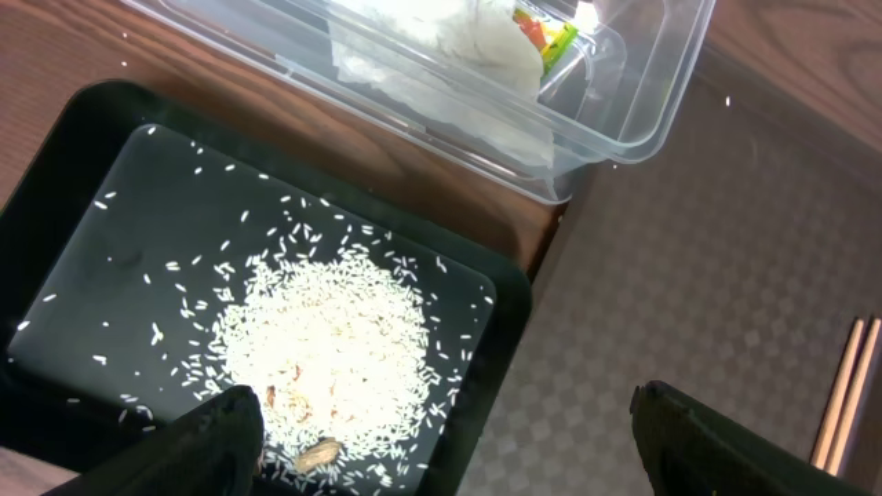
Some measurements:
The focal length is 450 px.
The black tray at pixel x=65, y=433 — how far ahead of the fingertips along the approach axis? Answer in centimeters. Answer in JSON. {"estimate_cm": 10.2}
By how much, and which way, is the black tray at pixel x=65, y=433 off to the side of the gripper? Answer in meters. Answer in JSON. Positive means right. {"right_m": -0.207}
